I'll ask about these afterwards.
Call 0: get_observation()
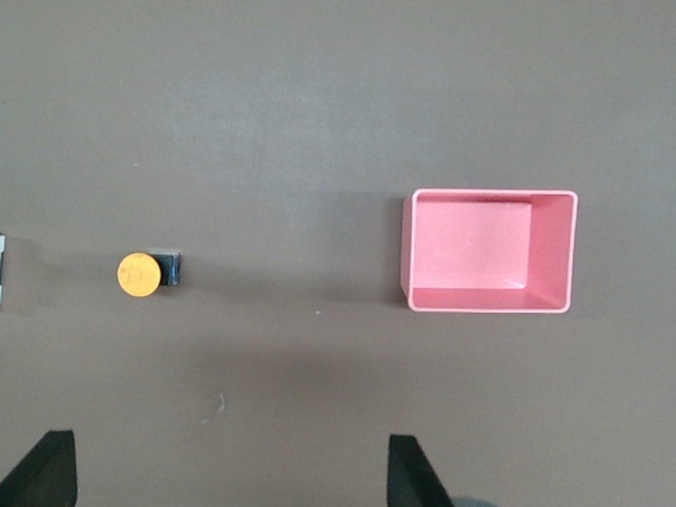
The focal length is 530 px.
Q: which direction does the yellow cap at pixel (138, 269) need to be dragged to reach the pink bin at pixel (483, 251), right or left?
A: right
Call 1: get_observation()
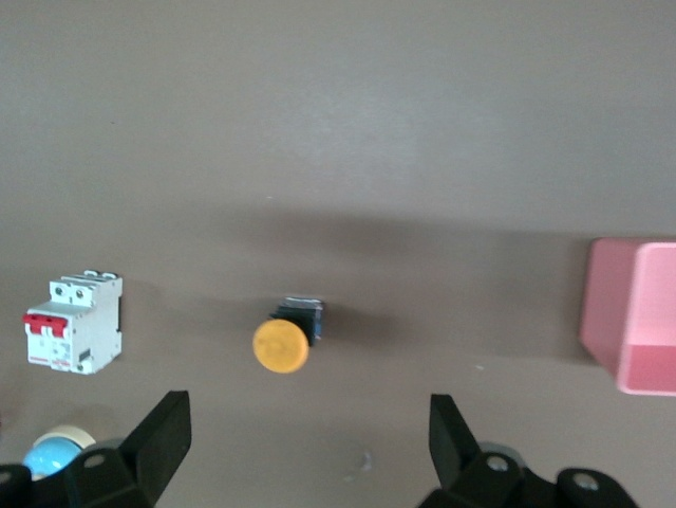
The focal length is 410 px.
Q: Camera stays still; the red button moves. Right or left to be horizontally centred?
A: right
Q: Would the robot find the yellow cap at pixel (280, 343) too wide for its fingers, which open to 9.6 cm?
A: no
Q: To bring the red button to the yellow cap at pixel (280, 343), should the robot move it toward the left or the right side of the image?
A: right
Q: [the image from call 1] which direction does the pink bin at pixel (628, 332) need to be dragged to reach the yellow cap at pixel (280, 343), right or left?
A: left
